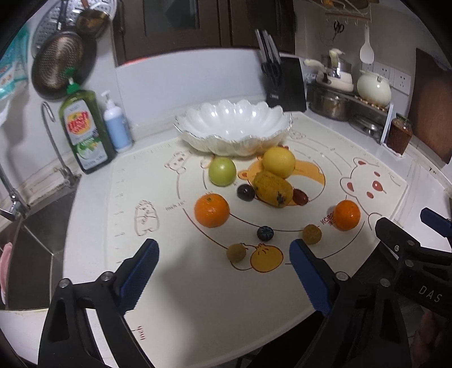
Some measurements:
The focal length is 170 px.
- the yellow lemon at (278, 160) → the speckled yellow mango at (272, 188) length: 66 mm
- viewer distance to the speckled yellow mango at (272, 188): 243 mm
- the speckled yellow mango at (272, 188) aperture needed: 44 mm
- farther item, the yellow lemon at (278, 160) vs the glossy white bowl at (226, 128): The glossy white bowl
